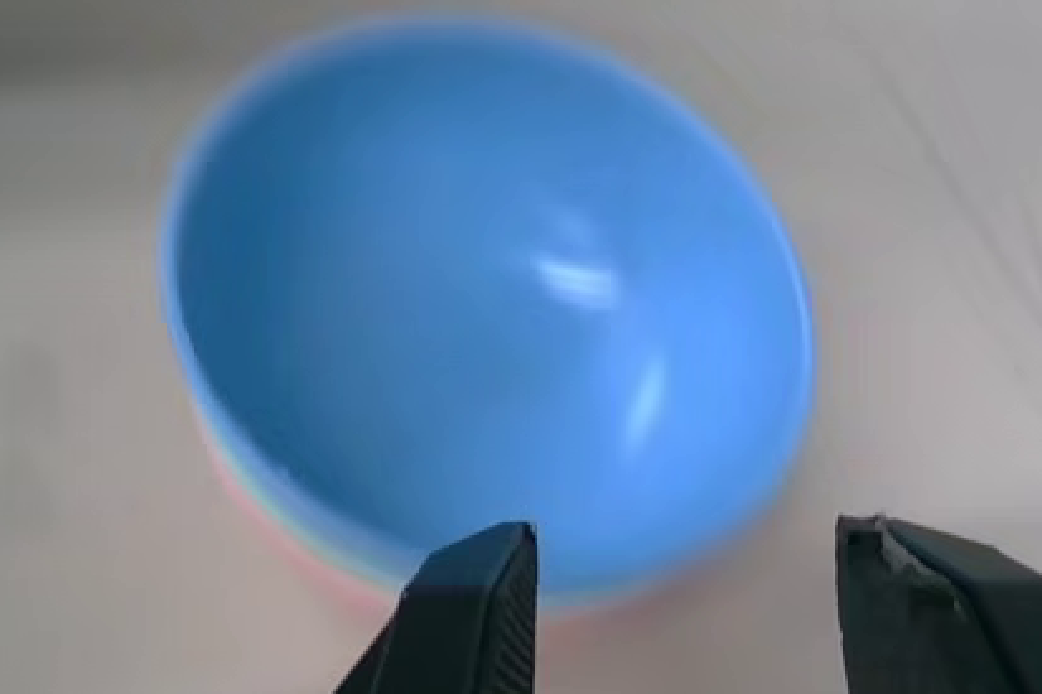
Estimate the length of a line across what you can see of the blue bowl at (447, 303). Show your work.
True span ≈ 14.5 cm
Edges: (161, 264), (814, 353)
Apparent span = √((814 - 161)² + (353 - 264)²) = 659 px
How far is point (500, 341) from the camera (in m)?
0.265
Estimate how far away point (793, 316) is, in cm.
24.3
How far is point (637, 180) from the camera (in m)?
0.261
